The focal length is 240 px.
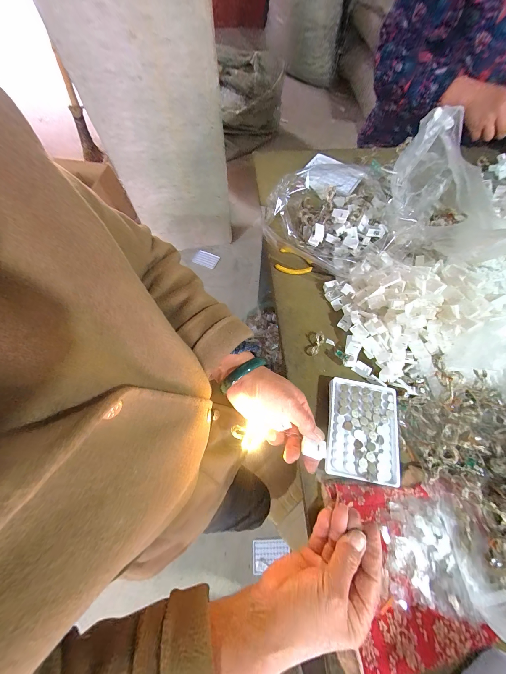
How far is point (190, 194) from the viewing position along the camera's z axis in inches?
40.04

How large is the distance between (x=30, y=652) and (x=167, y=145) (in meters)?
1.147

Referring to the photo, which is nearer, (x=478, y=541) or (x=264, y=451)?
(x=478, y=541)

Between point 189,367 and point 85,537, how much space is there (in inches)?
5.36

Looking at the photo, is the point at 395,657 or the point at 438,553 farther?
the point at 438,553

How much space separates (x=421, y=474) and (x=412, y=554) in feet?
0.295

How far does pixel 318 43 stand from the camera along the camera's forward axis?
3.758 feet

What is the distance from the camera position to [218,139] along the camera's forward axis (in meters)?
0.857

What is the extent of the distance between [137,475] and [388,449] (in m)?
0.311

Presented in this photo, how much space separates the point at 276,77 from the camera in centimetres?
119.9

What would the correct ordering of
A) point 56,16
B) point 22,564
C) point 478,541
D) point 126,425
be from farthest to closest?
1. point 56,16
2. point 478,541
3. point 126,425
4. point 22,564

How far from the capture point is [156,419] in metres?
0.206

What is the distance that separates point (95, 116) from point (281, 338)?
3.034 ft

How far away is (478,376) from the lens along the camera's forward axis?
32.6 cm

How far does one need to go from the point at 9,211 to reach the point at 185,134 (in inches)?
37.27

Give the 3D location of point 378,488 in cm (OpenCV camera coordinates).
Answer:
(16.2, 19.6, 30.9)

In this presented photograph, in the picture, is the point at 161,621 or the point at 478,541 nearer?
the point at 161,621

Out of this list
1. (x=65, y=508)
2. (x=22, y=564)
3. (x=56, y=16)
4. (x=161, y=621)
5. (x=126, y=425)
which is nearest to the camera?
(x=22, y=564)

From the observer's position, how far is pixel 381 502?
301 mm

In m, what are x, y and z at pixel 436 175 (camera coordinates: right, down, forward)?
(0.306, -0.269, 0.398)

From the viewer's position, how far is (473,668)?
249 mm

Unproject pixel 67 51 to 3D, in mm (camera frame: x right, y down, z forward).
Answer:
(-484, -748, 626)

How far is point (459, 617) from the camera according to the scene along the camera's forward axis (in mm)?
260
